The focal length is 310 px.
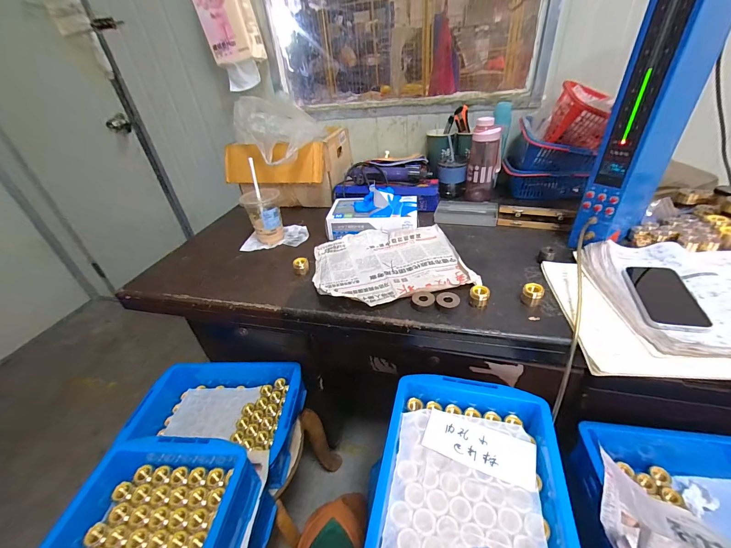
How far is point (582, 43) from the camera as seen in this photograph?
2.525 ft

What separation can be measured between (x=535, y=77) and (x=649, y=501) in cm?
96.3

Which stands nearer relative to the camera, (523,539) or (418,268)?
(523,539)

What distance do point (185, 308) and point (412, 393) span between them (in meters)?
0.518

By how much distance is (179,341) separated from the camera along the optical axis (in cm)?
79.8

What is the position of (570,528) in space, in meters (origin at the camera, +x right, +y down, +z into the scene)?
(0.243, 0.303, 0.368)

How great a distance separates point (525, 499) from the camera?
16.90 inches

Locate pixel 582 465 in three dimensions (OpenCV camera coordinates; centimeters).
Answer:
(36.9, 32.5, 52.7)

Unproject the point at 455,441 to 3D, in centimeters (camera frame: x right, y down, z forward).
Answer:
(14.6, 27.2, 50.2)

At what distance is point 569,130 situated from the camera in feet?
2.391

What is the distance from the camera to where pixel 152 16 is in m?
0.941

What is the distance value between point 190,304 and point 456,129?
842mm

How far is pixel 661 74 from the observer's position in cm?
45.7

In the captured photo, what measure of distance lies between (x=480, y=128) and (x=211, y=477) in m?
0.941

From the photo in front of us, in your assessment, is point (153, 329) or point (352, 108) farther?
point (352, 108)

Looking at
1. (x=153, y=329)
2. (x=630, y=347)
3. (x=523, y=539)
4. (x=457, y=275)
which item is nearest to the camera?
(x=523, y=539)

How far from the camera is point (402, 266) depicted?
660mm

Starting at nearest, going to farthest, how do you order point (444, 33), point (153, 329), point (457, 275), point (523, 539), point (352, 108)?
point (523, 539) → point (457, 275) → point (153, 329) → point (352, 108) → point (444, 33)

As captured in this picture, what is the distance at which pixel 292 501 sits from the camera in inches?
37.15

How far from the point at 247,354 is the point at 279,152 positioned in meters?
0.552

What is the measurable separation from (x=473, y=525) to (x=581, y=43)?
3.452 feet

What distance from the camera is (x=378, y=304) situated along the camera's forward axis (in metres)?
0.550

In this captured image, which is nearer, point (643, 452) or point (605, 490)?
point (605, 490)
